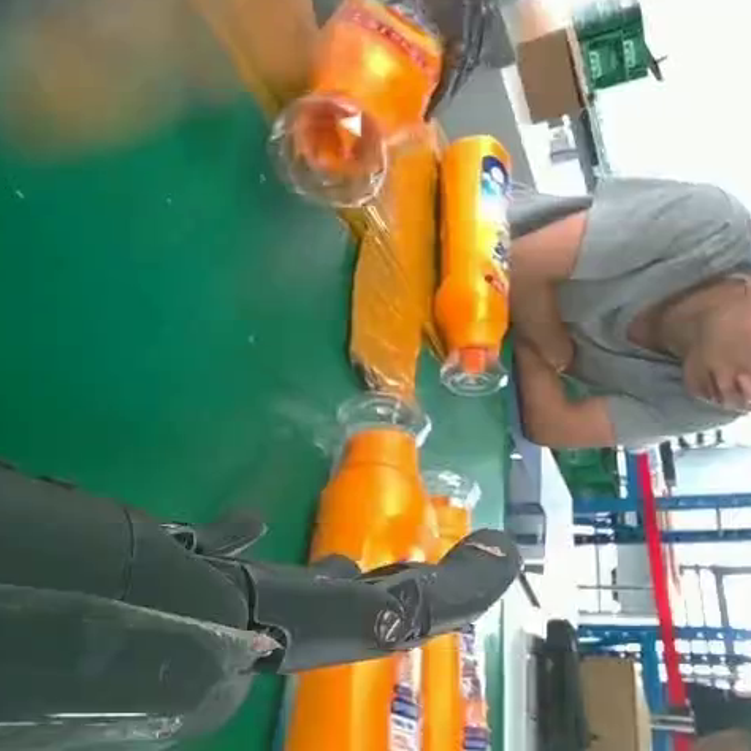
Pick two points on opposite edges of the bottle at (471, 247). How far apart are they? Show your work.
Physical span ≈ 27.3 cm
Edge pixels: (469, 395), (474, 137)
Span in the image = √((474 − 469)² + (395 − 137)²) = 258 px
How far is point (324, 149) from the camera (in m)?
0.431
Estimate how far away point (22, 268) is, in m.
0.249
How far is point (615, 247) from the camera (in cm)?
87.2
